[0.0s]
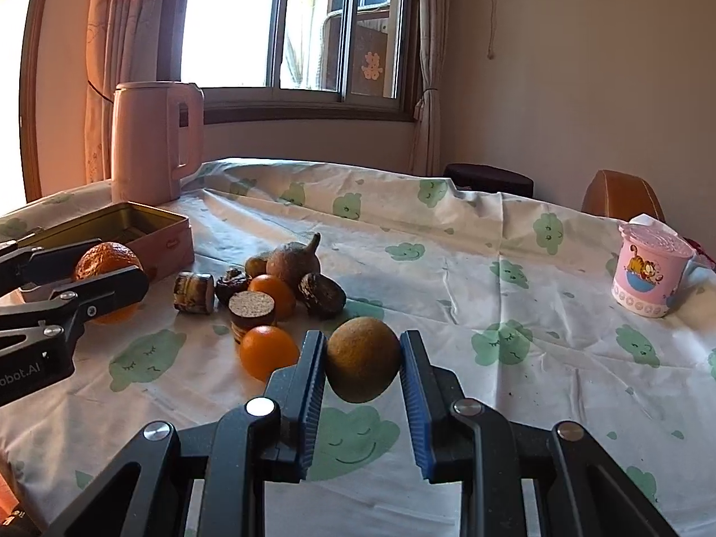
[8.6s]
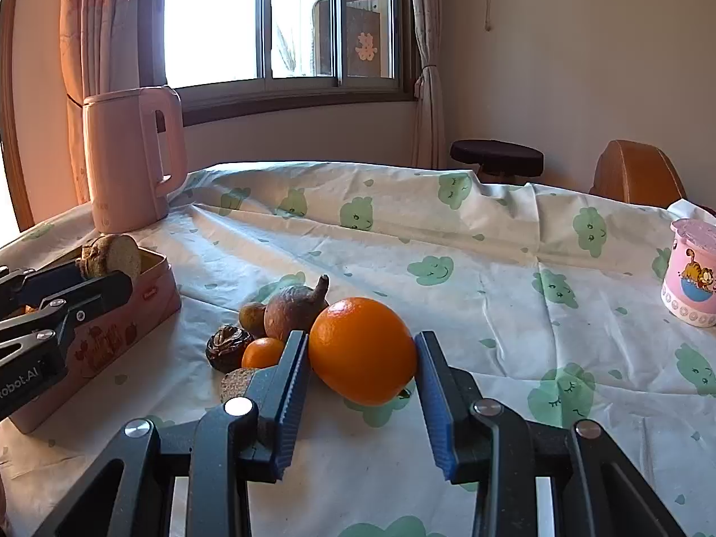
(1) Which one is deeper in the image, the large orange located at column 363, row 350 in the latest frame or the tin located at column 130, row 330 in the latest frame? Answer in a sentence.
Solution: Ranking the tin located at column 130, row 330 in the latest frame and the large orange located at column 363, row 350 in the latest frame by depth, the farther comes out as the tin.
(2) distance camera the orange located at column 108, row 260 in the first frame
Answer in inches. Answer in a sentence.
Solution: The z-distance from the camera to the orange located at column 108, row 260 in the first frame is 6 inches.
